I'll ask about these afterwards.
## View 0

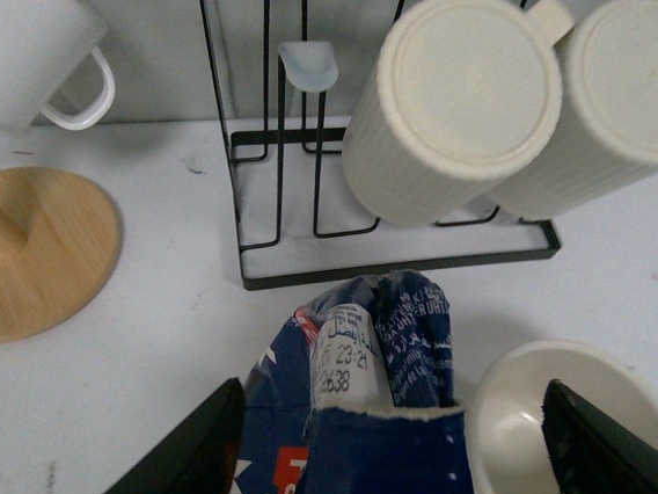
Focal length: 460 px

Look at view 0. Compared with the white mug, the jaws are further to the left in the image.
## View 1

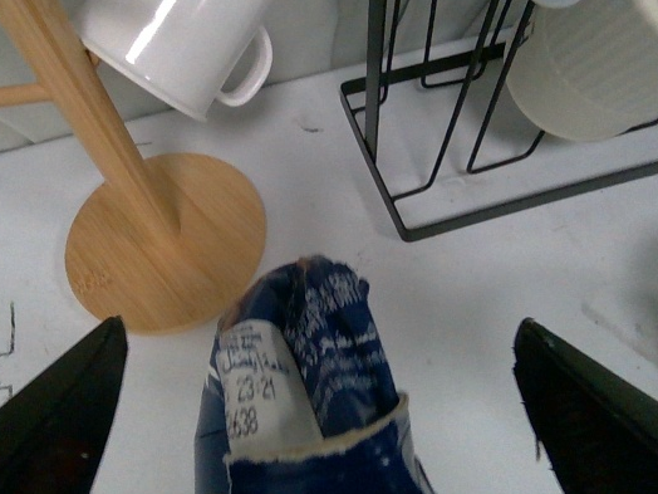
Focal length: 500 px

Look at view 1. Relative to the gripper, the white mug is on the left.
